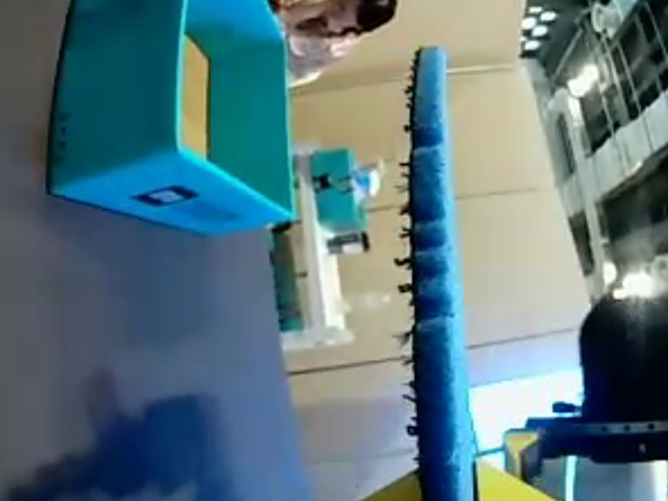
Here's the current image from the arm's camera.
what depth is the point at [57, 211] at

0.378 metres

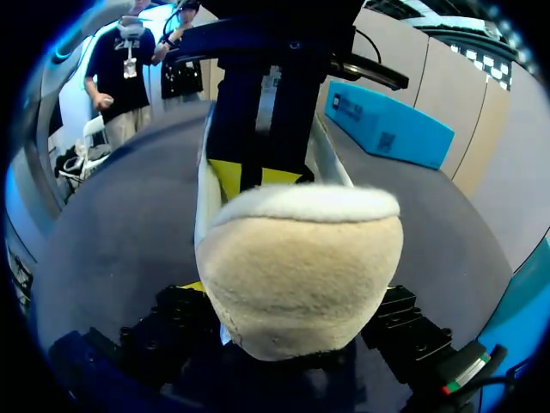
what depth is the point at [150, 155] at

0.271 metres

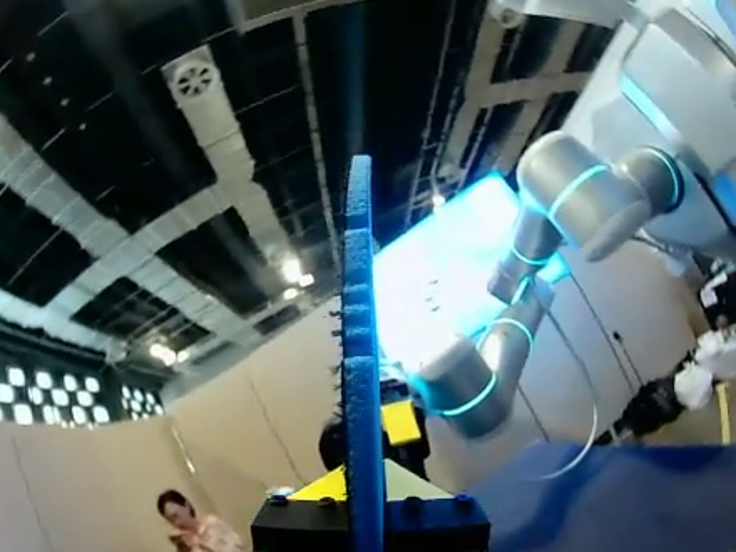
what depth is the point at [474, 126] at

5.846 metres

